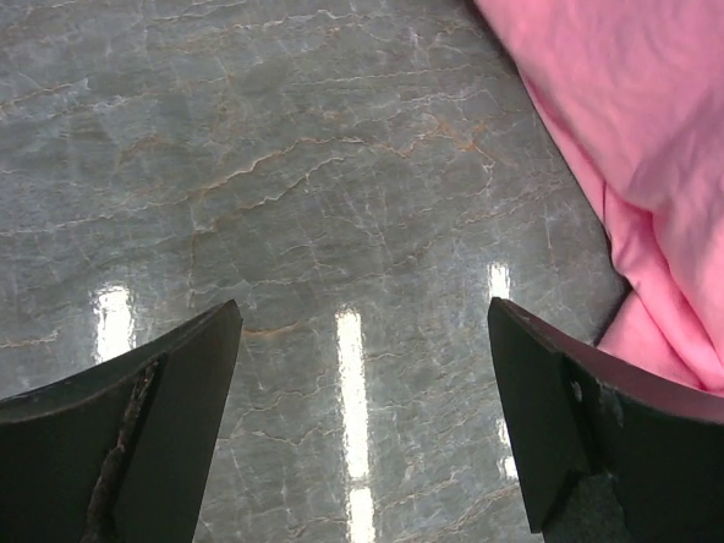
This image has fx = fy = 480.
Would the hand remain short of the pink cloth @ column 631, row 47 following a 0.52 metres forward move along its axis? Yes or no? no
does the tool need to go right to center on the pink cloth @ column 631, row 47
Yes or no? yes
